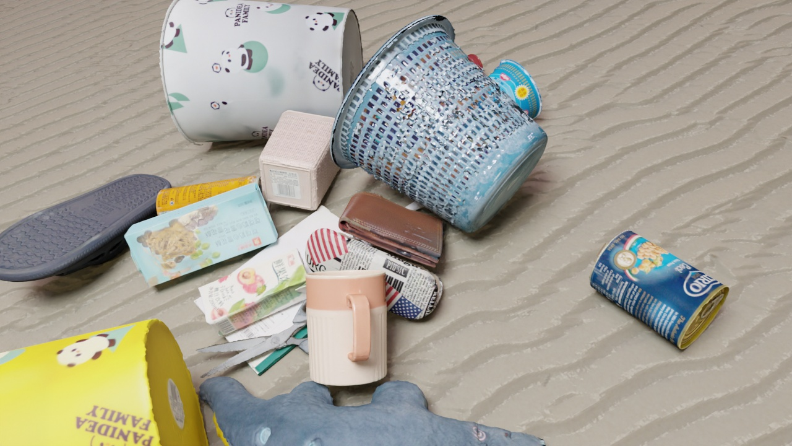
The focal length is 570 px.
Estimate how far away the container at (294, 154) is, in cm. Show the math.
Edge pixels: (299, 111), (299, 208)
True size ≈ 13.4 cm
Size in pixels = 208 - 111 = 97 px
Distance from the camera = focal length × true size / size in pixels = 570 × 13.4 / 97 = 78.7 cm
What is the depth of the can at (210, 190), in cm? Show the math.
Edge pixels: (155, 209), (255, 176)
True size ≈ 14.7 cm
Size in pixels = √((255 - 155)² + (209 - 176)²) = 105 px
Distance from the camera = focal length × true size / size in pixels = 570 × 14.7 / 105 = 79.8 cm
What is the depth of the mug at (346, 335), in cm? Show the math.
Edge pixels: (346, 270), (346, 385)
True size ≈ 11.4 cm
Size in pixels = 385 - 270 = 115 px
Distance from the camera = focal length × true size / size in pixels = 570 × 11.4 / 115 = 56.5 cm
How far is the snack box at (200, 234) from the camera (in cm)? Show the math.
Edge pixels: (131, 258), (268, 209)
True size ≈ 18.8 cm
Size in pixels = √((268 - 131)² + (258 - 209)²) = 145 px
Distance from the camera = focal length × true size / size in pixels = 570 × 18.8 / 145 = 73.9 cm
